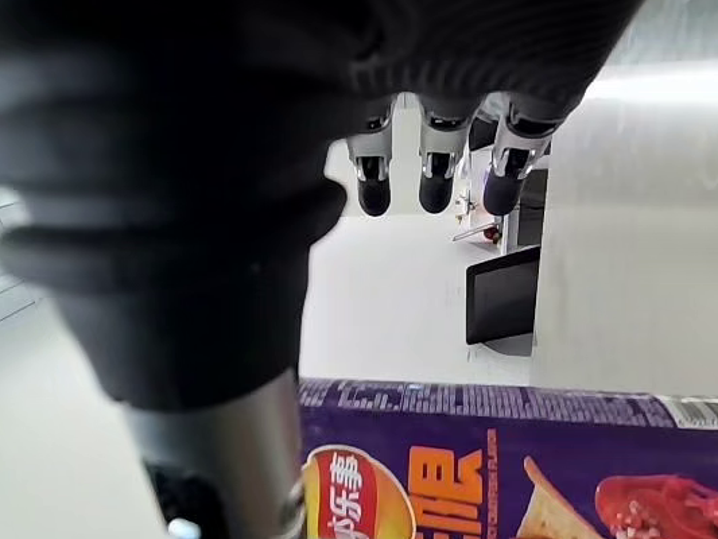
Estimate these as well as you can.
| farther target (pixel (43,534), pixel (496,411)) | Pixel (43,534) |
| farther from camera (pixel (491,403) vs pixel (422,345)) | Pixel (422,345) |
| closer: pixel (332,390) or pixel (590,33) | Pixel (590,33) |
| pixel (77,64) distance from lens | 4.2 cm |
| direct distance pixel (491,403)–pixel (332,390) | 6.6 cm |
